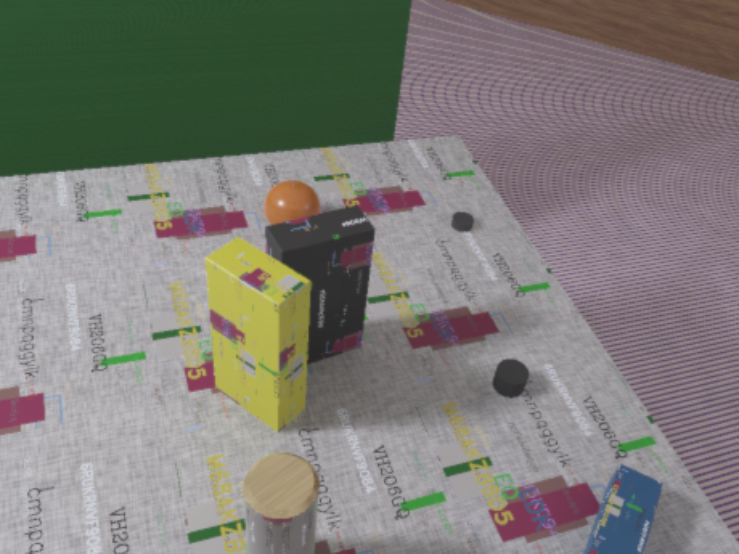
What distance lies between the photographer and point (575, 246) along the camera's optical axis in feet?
6.482

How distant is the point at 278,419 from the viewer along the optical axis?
0.709 metres

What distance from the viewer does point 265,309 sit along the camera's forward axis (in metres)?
0.619

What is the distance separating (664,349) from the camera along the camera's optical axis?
1.728 m

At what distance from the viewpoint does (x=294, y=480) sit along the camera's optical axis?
535mm

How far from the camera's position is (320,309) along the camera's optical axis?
0.737m

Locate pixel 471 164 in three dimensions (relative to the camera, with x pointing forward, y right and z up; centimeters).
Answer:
(108.3, 14.6, 16.1)

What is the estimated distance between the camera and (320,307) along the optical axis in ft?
2.413

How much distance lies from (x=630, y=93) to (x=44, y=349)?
233.5cm

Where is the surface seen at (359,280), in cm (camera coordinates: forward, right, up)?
(73.5, -1.0, -0.3)

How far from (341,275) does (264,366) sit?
0.115 m

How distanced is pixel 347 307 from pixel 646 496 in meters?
0.333

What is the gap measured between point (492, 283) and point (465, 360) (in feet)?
0.436

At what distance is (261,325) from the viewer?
63.7 cm

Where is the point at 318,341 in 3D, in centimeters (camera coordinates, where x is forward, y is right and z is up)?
(76.9, -5.1, -6.5)

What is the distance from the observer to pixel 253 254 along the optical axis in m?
0.644

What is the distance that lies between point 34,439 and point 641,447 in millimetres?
579
